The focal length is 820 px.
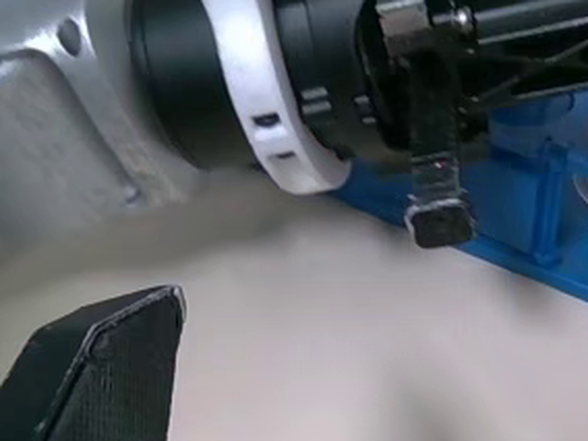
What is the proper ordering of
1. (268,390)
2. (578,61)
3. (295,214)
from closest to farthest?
(578,61) → (268,390) → (295,214)

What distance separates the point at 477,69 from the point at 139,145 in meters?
0.073

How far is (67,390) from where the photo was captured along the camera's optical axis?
74 millimetres

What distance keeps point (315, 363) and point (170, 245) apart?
0.064 metres

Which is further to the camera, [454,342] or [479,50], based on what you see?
[454,342]

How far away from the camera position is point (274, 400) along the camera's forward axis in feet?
0.668

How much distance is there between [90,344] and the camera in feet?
0.263

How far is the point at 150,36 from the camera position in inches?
6.83

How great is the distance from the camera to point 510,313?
21.9cm

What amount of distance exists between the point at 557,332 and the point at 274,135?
0.327 feet

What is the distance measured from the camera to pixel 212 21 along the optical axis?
0.502 ft

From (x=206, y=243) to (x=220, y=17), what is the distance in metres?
0.107

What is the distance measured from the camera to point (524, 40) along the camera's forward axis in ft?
0.493

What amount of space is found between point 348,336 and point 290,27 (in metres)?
0.091

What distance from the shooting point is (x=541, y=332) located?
0.213 m

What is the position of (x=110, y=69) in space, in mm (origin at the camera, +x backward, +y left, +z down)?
(-170, 36, -30)

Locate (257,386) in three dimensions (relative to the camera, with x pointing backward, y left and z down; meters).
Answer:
(-0.208, 0.009, 0.042)

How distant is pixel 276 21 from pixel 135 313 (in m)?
0.083

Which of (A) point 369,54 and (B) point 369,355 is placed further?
(B) point 369,355

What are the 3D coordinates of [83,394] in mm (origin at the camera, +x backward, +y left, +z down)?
(-74, 19, 16)

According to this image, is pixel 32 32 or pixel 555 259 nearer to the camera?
pixel 32 32

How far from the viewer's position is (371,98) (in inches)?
6.38

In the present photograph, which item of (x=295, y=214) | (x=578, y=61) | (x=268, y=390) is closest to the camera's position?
(x=578, y=61)
